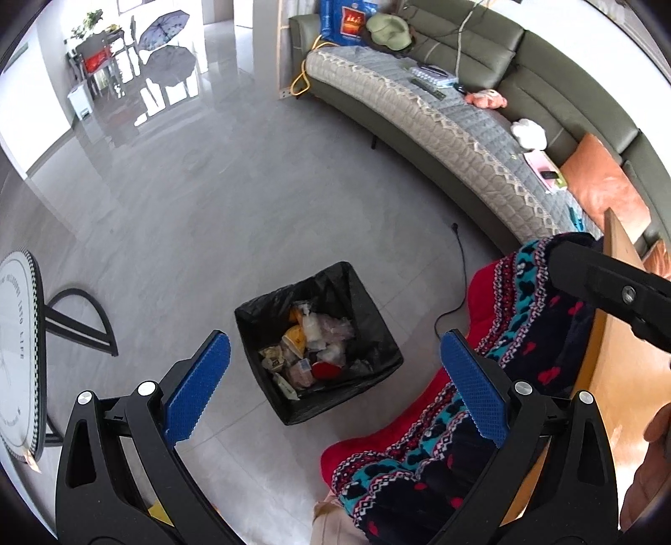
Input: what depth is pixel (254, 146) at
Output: 1.20 m
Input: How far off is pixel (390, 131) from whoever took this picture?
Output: 1.00 m
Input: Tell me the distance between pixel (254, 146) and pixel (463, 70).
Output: 1.20 m
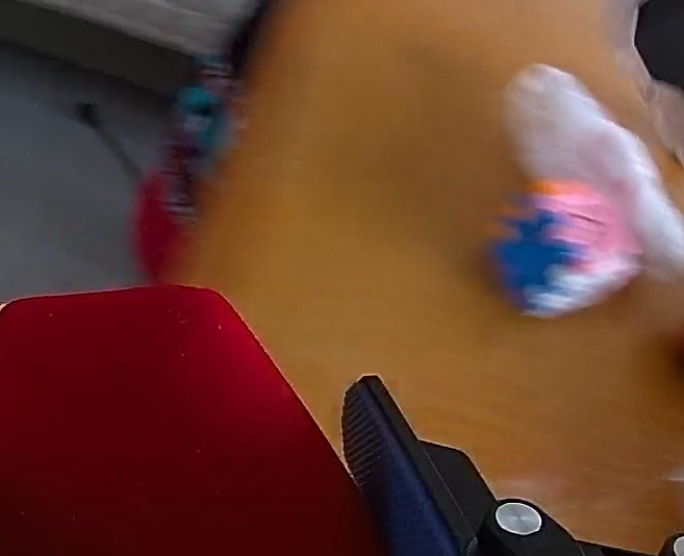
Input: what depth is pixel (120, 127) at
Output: 1.10 m
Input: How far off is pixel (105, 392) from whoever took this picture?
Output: 0.09 m
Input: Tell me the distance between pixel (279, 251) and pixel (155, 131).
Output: 0.97 m
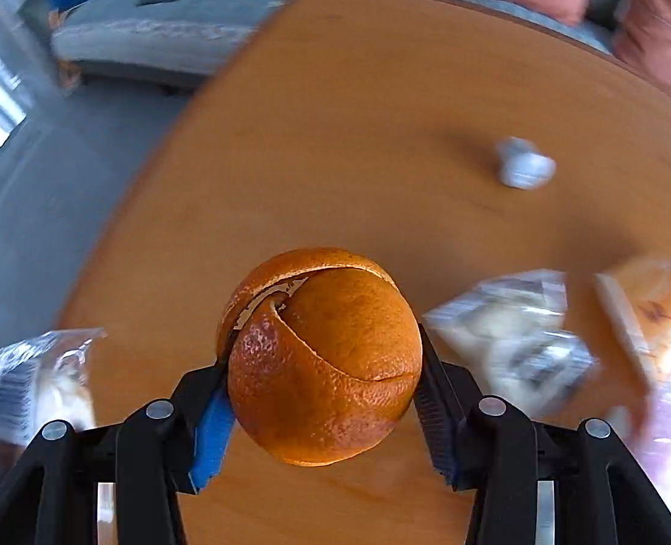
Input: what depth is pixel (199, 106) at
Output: 0.30 m
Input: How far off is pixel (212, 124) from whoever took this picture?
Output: 0.29 m
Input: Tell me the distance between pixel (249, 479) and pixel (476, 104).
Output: 0.33 m
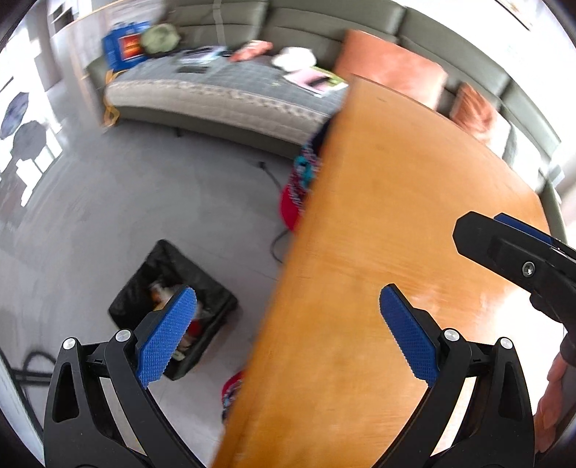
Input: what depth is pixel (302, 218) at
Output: 0.23 m
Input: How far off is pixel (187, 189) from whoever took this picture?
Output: 1.04 m
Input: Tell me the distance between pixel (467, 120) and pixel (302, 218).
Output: 1.22 m
